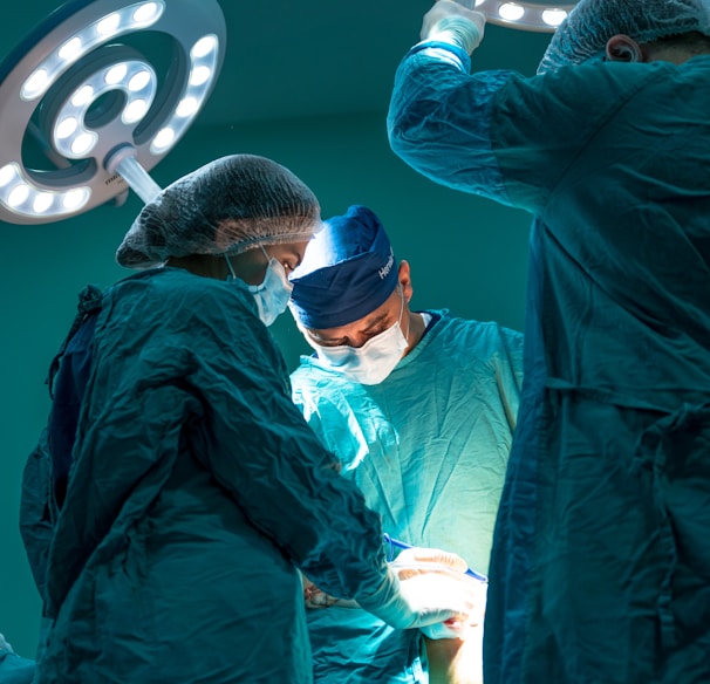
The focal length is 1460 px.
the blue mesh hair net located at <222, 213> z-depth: 2.08m
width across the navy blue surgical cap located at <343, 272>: 0.16m
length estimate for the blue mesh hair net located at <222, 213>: 0.28m
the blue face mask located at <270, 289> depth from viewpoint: 2.12m
